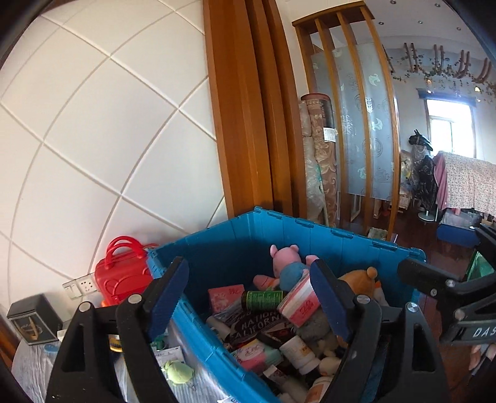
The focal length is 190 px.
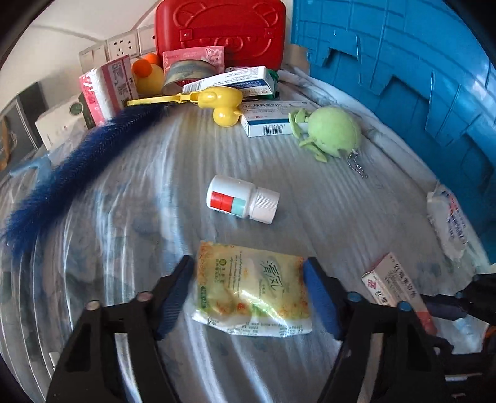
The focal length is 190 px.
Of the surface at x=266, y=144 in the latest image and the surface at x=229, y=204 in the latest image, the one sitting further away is the surface at x=266, y=144 in the latest image.
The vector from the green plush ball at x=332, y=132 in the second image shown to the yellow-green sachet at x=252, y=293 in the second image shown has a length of 177 millimetres.
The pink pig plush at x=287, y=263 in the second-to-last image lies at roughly 506 millimetres from the camera.
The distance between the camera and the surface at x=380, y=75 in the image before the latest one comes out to 796 millimetres.
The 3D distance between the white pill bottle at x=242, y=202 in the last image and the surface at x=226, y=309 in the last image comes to 72 millimetres.
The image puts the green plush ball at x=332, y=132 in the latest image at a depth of 178 millimetres.
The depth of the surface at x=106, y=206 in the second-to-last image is 577 millimetres.
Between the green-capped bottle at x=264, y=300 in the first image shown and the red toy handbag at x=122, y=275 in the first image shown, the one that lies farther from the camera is the red toy handbag.
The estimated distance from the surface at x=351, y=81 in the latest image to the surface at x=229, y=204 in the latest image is 287 millimetres.
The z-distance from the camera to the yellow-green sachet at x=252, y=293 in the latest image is 90 millimetres.
